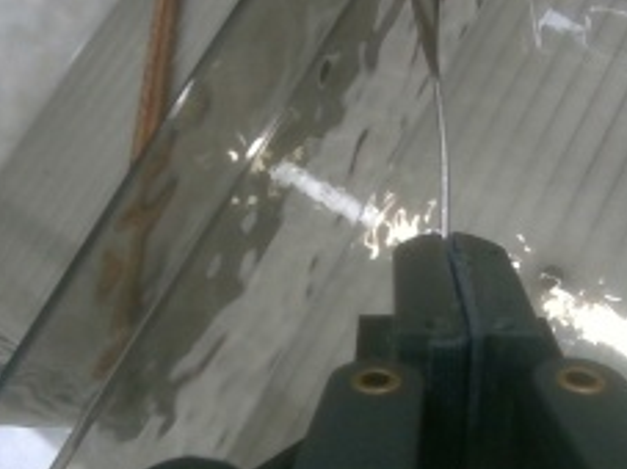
Prompt: Which of the surface at (600,175) and the surface at (23,202) is the camera farther from? Answer in a sentence.
Response: I'd go with the surface at (23,202).

Prompt: The surface at (512,318) — depth? (in cm) No need to be exact. Tell me briefly.
Response: Depth: 8 cm.

Prompt: If I'm looking through this camera, how far away is the spoon handle located at (446,144)? (in cm) No need to be exact. Tell me briefly.
Response: Roughly 23 cm.

Prompt: Which one is more in the foreground, the surface at (319,78) or the surface at (233,406)? Answer in a sentence.
Response: The surface at (319,78) is in front.

Prompt: distance camera the surface at (512,310)
(in cm) No need to be exact. Answer in a sentence.
Response: It's about 8 cm away.

Prompt: If you measured straight from the spoon handle located at (446,144) to the surface at (512,318) with a ruler, what would you get? (in cm) No need to be exact. Answer in a sentence.
Response: I get 16 cm.

Prompt: Looking at this photo, what's the depth of the surface at (526,257)? (in cm) No need to be exact. Tell me briefly.
Response: Looks like 20 cm.

